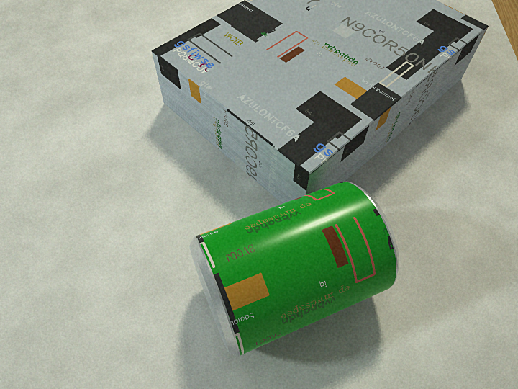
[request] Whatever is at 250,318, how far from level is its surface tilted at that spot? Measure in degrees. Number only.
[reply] 50
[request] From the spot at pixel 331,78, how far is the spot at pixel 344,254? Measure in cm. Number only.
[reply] 15.4
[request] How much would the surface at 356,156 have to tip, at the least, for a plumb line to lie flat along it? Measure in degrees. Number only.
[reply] 0
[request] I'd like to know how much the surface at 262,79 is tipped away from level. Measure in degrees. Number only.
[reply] 0
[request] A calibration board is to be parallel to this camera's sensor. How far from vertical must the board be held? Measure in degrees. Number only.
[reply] 56
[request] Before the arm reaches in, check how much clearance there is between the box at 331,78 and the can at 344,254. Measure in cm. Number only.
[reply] 0.7
